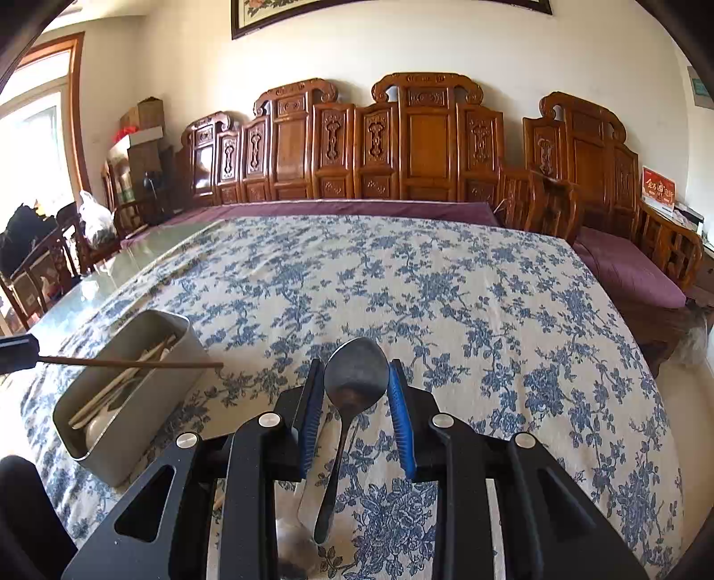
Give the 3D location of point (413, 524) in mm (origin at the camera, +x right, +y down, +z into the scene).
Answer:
(40, 155, 141)

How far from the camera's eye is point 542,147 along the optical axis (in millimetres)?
889

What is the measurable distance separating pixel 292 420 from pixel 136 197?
213.0cm

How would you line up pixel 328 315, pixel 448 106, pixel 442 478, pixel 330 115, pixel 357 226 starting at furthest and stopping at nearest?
pixel 330 115 → pixel 448 106 → pixel 357 226 → pixel 328 315 → pixel 442 478

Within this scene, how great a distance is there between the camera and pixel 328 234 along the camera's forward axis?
57.6cm

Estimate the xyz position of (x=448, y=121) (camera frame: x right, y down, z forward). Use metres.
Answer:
(0.418, -0.811, 0.998)

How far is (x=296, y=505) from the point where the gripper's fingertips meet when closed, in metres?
0.13

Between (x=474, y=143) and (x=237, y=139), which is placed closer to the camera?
(x=474, y=143)

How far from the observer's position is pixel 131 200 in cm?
134.9

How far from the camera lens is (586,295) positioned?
33.7 centimetres

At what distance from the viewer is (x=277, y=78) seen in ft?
3.71

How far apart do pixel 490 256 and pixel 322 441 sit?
16.50 inches

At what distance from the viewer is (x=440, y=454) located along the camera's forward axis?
6.9cm

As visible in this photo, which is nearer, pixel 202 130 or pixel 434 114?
pixel 434 114

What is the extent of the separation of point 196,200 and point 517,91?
2.04 metres

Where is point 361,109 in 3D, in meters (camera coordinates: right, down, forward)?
(0.027, -0.929, 1.102)

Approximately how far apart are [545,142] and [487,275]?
3.486ft

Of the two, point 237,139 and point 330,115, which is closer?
point 330,115

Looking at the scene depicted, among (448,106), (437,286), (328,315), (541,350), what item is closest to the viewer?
(541,350)

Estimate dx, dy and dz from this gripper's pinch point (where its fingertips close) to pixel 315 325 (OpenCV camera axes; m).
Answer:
(-0.049, -0.008, 0.202)

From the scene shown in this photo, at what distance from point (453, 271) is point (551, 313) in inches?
6.68

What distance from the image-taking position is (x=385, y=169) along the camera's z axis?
3.860ft

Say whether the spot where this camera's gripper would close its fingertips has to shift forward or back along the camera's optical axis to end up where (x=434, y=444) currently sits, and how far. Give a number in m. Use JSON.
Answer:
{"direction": "back", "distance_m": 0.057}

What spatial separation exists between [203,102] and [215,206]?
2.648ft

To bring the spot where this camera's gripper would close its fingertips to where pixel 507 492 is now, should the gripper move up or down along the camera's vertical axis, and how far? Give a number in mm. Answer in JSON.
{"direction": "down", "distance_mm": 18}

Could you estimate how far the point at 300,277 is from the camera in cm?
42.9

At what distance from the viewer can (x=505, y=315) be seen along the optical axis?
31.8 centimetres
